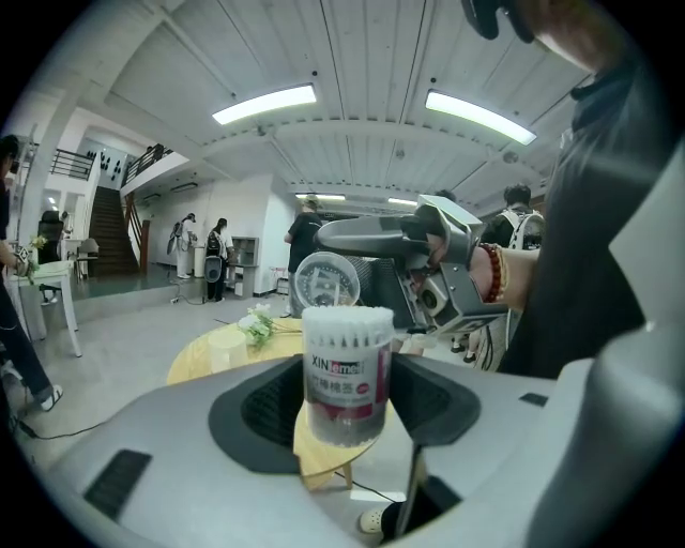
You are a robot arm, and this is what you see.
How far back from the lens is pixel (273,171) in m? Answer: 3.10 meters
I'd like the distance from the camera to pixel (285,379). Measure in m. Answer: 0.07 meters
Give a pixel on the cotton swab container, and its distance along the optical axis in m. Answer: (345,364), 0.07 meters
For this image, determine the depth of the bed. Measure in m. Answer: No bed in view
